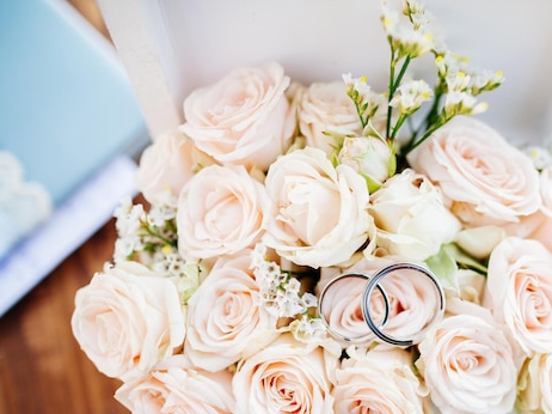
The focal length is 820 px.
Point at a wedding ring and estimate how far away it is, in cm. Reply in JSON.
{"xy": [376, 284], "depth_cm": 22.2}
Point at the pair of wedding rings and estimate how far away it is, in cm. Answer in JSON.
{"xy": [386, 308], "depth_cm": 22.3}
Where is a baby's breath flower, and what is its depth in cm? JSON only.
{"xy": [278, 288], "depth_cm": 22.2}
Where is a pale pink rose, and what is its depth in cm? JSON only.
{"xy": [471, 366], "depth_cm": 22.4}
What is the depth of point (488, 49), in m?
0.258
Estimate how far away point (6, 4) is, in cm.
29.8
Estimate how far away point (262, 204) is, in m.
0.225
